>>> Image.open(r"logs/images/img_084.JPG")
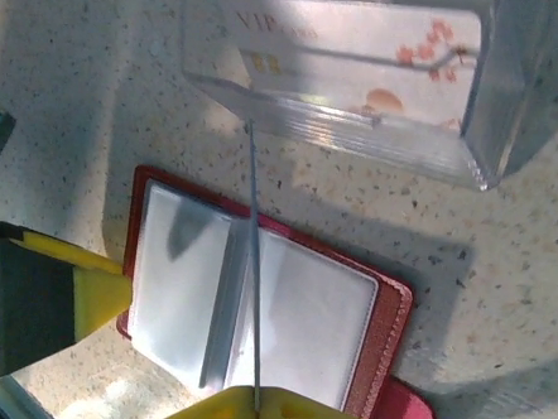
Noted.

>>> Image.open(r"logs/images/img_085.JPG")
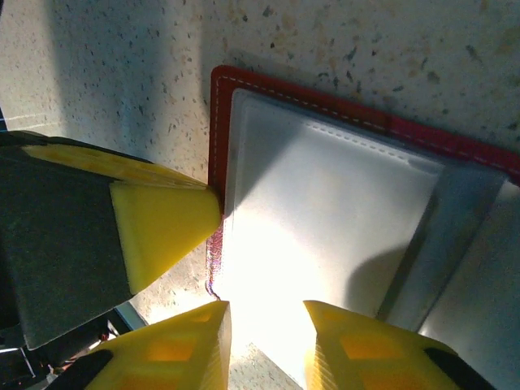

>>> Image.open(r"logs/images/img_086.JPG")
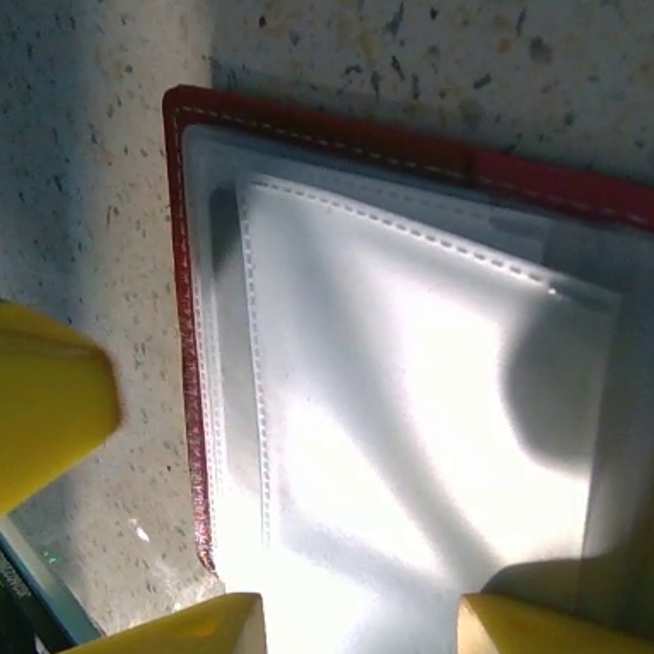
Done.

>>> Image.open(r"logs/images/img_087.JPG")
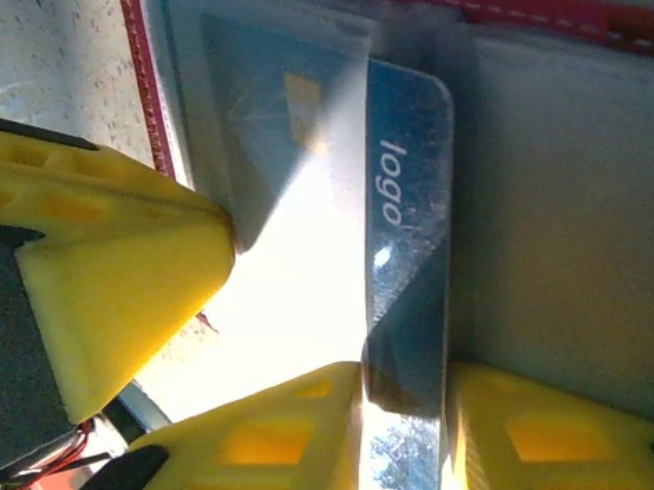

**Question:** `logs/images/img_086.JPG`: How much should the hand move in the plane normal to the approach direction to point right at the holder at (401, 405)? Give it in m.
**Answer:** right: 0.005, then up: 0.031

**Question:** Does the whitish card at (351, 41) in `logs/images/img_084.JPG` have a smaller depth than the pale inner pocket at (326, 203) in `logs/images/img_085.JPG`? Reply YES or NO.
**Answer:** NO

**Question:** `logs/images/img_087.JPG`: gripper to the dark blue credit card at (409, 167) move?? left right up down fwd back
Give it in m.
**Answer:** right: 0.000, then up: 0.043, then back: 0.003

